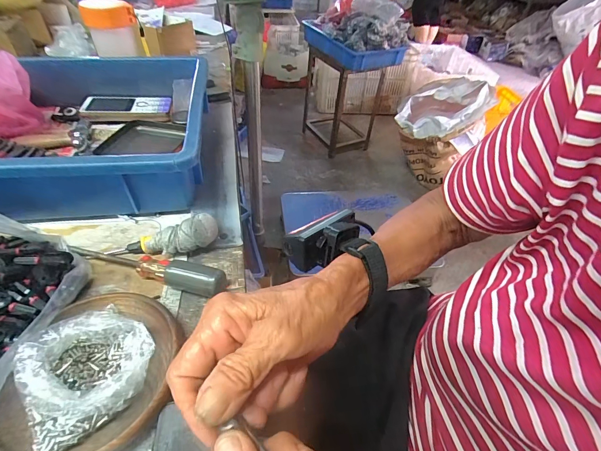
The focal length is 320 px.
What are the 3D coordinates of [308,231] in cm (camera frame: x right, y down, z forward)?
(0.6, 0.5, 26.5)

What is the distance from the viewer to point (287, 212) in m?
1.216

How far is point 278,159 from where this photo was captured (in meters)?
1.590

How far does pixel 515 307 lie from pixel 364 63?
4.019 ft

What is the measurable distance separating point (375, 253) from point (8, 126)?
477mm

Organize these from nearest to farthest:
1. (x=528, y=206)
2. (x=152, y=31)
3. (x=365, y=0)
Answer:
1. (x=528, y=206)
2. (x=152, y=31)
3. (x=365, y=0)

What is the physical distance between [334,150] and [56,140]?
4.453ft

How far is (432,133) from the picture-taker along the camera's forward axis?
1211 millimetres

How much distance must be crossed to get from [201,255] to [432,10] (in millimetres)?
2620

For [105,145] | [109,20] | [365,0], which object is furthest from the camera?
[365,0]

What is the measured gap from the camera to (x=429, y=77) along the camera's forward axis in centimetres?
185.3

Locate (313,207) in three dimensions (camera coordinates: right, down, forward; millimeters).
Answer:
(50, -70, 1231)

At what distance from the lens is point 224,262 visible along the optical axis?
0.311m

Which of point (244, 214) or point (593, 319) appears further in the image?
point (244, 214)

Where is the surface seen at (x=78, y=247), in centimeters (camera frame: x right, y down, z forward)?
(-21.7, 2.1, 31.3)

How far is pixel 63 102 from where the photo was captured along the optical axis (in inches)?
19.15

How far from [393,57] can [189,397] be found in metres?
1.385

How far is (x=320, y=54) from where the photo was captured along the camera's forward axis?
58.68 inches

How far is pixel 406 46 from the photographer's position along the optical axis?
1.254 m

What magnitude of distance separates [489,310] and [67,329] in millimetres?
301

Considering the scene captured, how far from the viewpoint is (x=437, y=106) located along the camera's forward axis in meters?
1.373

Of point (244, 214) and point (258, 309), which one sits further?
point (244, 214)

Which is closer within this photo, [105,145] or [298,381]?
[298,381]
